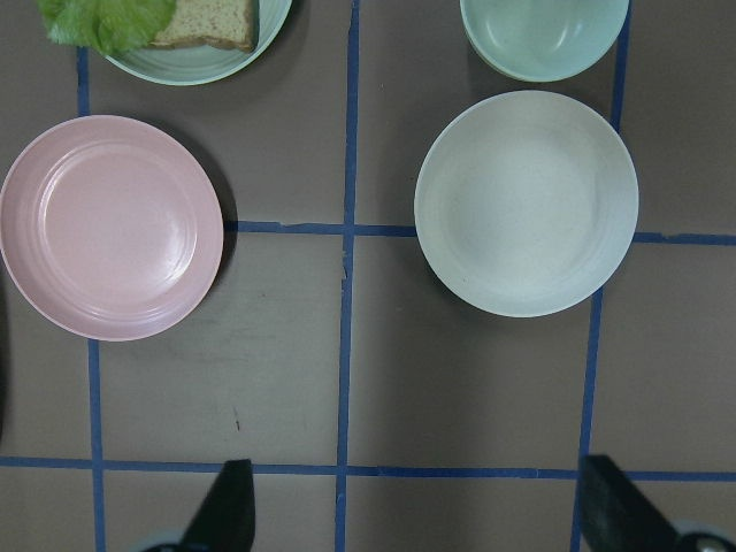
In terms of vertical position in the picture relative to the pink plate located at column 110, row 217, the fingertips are further down.
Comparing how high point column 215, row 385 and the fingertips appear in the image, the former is higher.
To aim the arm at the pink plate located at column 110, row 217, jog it 25.6 cm to the left and 7.5 cm up.
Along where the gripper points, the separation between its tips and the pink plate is 34.3 cm.
